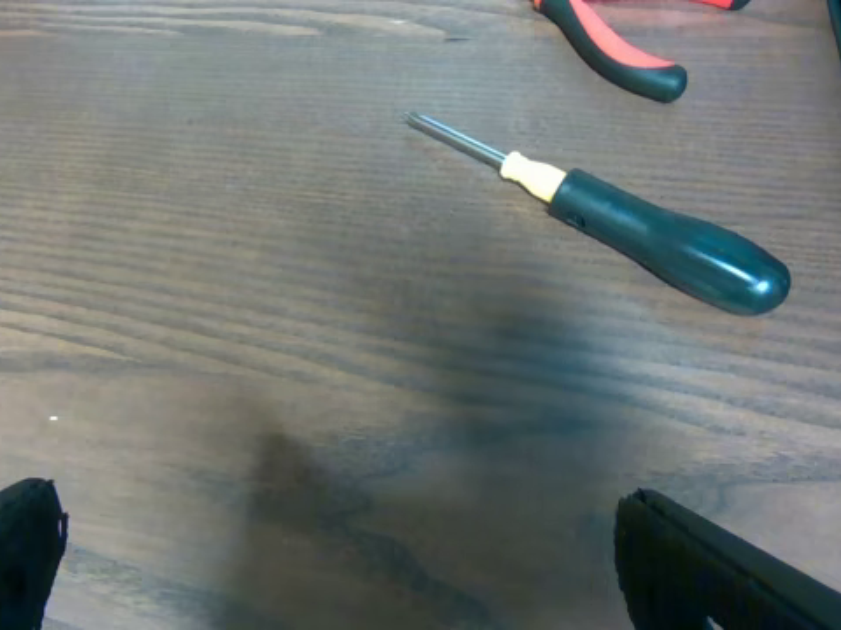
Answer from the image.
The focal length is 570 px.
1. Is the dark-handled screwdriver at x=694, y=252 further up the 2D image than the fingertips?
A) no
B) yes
B
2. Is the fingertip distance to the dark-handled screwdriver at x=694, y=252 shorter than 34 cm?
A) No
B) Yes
B
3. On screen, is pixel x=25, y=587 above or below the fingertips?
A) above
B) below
B
